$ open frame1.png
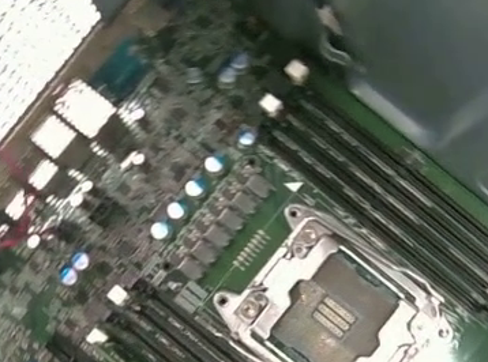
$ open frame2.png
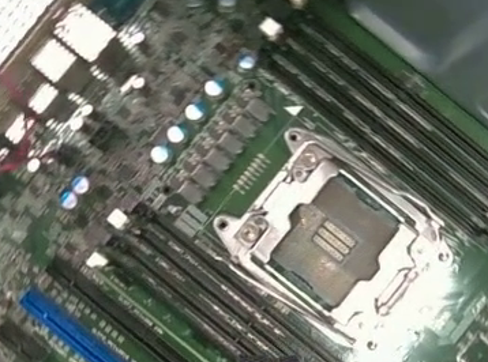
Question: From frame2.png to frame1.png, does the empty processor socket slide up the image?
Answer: No

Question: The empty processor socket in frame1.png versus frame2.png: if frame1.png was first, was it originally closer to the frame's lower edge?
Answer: Yes

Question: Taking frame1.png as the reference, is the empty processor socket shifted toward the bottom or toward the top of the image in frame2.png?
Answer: Toward the top

